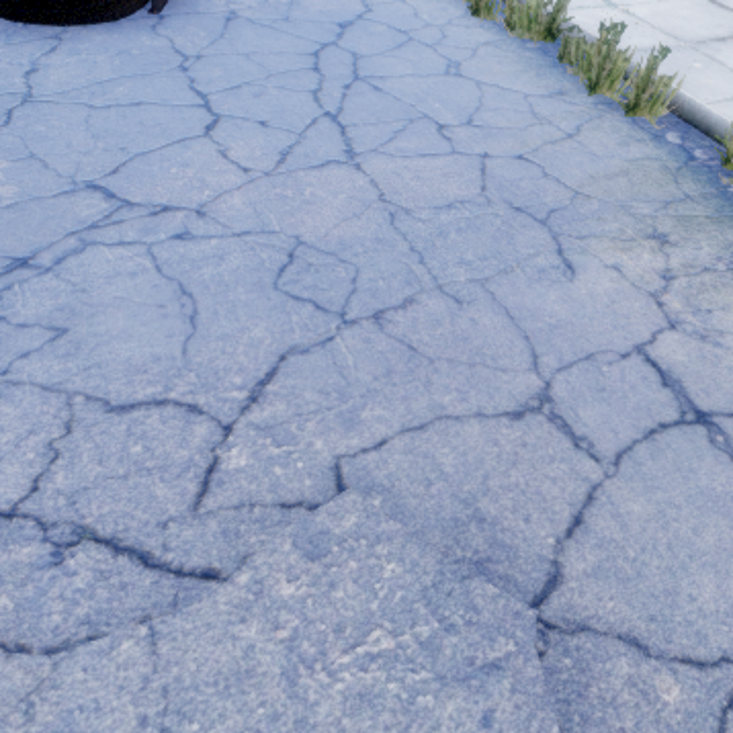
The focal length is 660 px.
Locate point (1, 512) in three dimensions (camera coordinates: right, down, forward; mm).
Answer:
(-1088, 444, 2102)

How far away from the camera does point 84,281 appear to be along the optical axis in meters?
2.89

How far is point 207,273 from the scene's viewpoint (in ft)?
9.69

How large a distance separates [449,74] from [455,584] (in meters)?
3.90

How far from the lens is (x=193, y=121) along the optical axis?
3.96 m

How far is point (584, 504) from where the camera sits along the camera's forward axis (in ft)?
6.96

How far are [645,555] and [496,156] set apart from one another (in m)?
2.58

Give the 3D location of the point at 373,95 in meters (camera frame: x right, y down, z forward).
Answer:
(0.07, -1.77, 4.33)

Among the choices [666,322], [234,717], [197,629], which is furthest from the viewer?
[666,322]

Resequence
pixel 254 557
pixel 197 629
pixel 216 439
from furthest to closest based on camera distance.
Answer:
1. pixel 216 439
2. pixel 254 557
3. pixel 197 629

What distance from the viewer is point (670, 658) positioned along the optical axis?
1762 mm

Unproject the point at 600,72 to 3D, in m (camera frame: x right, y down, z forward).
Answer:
(1.62, -2.01, 4.36)

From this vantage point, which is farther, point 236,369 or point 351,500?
point 236,369

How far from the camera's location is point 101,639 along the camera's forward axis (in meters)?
1.75

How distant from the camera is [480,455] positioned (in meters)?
2.26

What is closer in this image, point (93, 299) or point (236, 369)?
point (236, 369)

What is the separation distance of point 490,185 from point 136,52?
2.71 metres

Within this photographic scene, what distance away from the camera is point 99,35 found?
4.81 metres

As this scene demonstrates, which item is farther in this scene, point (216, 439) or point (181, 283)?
point (181, 283)

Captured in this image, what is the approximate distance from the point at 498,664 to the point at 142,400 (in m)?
1.51

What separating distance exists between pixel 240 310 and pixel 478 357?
100cm

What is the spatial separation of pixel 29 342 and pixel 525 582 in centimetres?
201

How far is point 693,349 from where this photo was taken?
2667 mm
